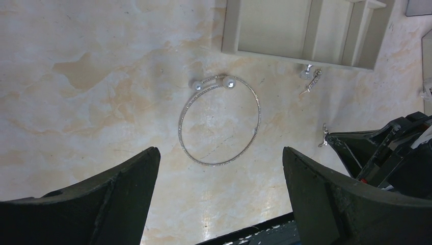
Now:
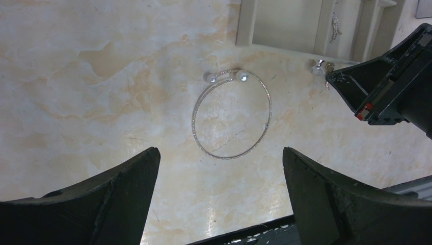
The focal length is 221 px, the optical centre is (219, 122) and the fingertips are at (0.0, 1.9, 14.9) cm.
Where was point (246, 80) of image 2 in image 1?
[233, 86]
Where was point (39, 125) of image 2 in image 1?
[14, 142]
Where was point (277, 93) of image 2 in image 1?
[266, 97]
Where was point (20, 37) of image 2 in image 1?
out of view
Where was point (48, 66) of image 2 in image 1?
[19, 80]
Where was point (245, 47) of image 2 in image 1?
[231, 54]
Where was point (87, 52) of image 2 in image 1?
[62, 64]
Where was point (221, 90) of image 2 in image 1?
[208, 96]
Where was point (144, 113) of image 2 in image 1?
[127, 124]
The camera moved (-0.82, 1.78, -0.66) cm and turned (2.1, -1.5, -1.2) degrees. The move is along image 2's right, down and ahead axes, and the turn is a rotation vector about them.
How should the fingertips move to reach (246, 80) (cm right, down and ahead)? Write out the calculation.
In image 1: (233, 86)
Lens distortion: small
Without the rotation = (233, 86) rotated by (-2.1, 1.5, 1.2) degrees = (239, 95)
Parallax in y = 95 − 80 = 15 px
Pixels from centre = 95 − 122 = -27 px
Depth = (focal length × move down − pixels from centre × move ahead) / parallax = (221 × 1.78 − (-27) × (-0.66)) / 15 = (393.38 − 17.82) / 15 = 375.56 / 15 = 25.0 cm
Right of the camera = (x − centre x) × depth / focal length = (246 − 219) × 25.0 / 221 = 3.1 cm
Down from the camera = (y − centre y) × depth / focal length = (80 − 122) × 25.0 / 221 = -4.8 cm
From the fingertips = (right, down, depth) − fingertips = (3.1, -4.8, 25.0) − (0.0, 1.9, 14.9) = (3.1, -6.7, 10.1) cm
Between the fingers? no
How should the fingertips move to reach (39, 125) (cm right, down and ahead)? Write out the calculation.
In image 1: (14, 142)
Lens distortion: small
Without the rotation = (14, 142) rotated by (-2.1, 1.5, 1.2) degrees = (23, 145)
Parallax in y = 145 − 125 = 20 px
Pixels from centre = 145 − 122 = 23 px
Depth = (focal length × move down − pixels from centre × move ahead) / parallax = (221 × 1.78 − 23 × (-0.66)) / 20 = (393.38 − (-15.18)) / 20 = 408.56 / 20 = 20.4 cm
Right of the camera ≈ -16.9 cm
Down from the camera ≈ 0.3 cm
From the fingertips = (right, down, depth) − fingertips = (-16.9, 0.3, 20.4) − (0.0, 1.9, 14.9) = (-16.9, -1.6, 5.5) cm
Between the fingers? no
